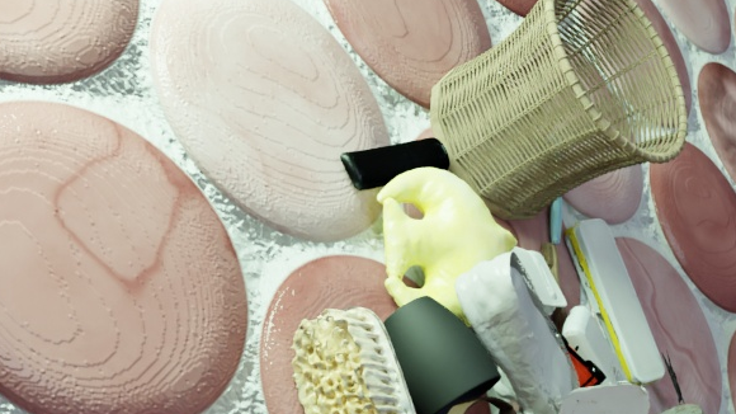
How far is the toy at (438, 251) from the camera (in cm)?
115.0
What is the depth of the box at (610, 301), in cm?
137.7
